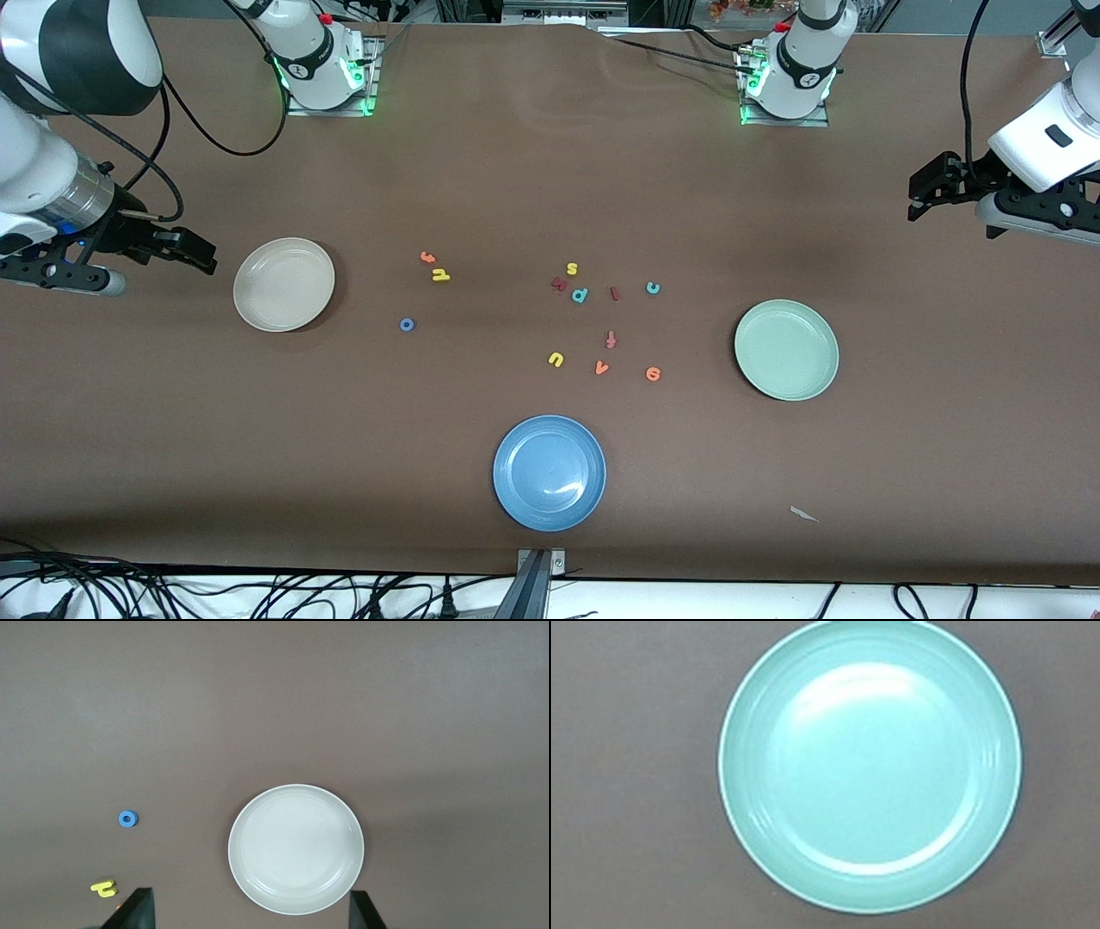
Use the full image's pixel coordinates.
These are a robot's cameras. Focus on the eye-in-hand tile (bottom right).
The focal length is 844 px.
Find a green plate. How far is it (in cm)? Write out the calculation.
Position in the image: (869, 758)
Opposite edges: (719, 763), (1020, 763)
Size in pixels = 1020 - 719 = 301 px
Actual size ≈ 19.7 cm
Depth = focal length * actual size / size in pixels = 844 * 19.7 / 301 = 55.2 cm
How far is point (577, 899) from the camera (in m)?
0.584
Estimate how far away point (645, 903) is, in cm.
58.4
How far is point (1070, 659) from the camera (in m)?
0.565
